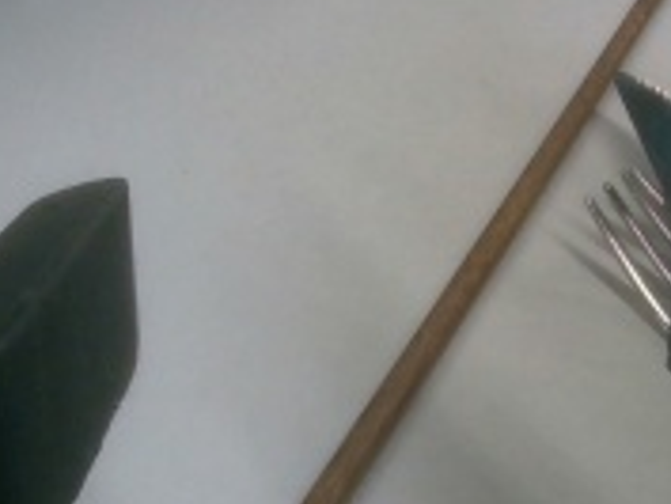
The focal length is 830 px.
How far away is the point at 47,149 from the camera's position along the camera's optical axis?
0.693 ft

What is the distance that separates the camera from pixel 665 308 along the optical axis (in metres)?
0.168

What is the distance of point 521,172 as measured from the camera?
0.190 meters

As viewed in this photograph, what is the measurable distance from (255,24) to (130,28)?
37 mm

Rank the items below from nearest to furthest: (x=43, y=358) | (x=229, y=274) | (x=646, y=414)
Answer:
(x=43, y=358)
(x=646, y=414)
(x=229, y=274)

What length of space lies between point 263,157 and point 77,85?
61 mm

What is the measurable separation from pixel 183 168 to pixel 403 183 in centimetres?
5.4

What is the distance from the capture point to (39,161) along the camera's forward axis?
0.687 ft

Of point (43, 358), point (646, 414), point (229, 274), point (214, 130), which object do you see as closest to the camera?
point (43, 358)

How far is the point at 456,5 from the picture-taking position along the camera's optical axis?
0.726 feet

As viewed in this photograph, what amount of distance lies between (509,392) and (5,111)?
15.1 cm

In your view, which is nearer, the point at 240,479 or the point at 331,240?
the point at 240,479

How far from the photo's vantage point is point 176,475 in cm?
16.3

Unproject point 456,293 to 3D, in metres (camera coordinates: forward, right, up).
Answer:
(0.175, 0.025, -0.008)

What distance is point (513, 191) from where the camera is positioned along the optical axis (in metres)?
0.187

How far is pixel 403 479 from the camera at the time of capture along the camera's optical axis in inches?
6.19

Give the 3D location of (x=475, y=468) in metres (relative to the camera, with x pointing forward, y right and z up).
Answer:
(0.157, 0.026, -0.039)

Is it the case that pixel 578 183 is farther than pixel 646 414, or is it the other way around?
pixel 578 183

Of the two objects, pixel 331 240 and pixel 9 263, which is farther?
pixel 331 240

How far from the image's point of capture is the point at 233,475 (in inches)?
6.37

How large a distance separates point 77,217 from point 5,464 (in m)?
0.027

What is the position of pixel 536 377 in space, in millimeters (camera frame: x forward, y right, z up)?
(164, 39, -24)

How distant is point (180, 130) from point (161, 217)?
0.027 meters
